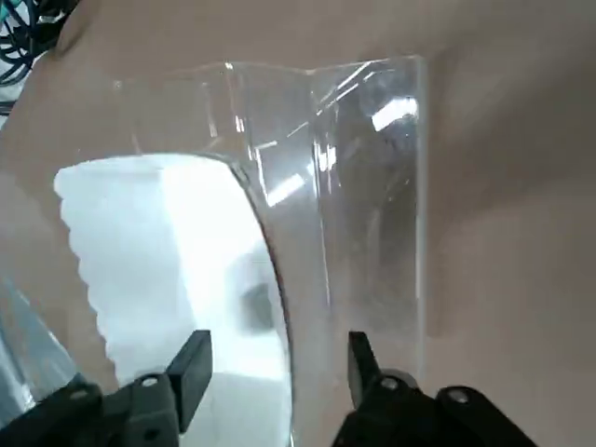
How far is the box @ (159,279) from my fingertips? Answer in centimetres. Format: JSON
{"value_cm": 9.4}
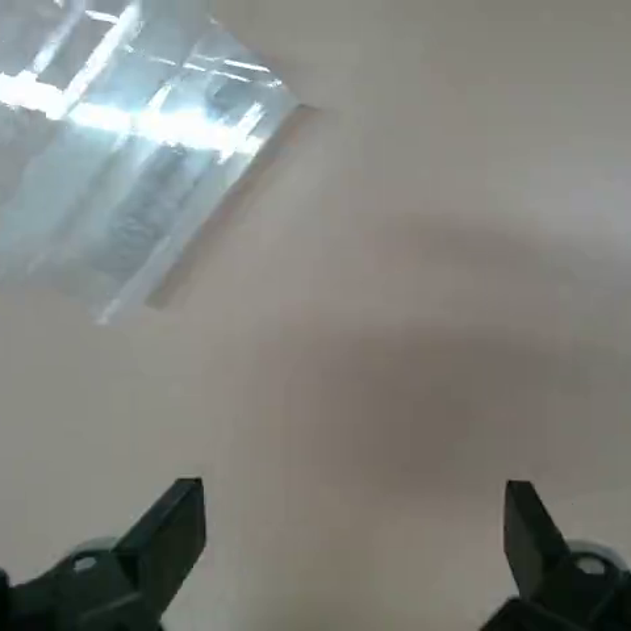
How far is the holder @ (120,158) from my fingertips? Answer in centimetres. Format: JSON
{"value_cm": 38.8}
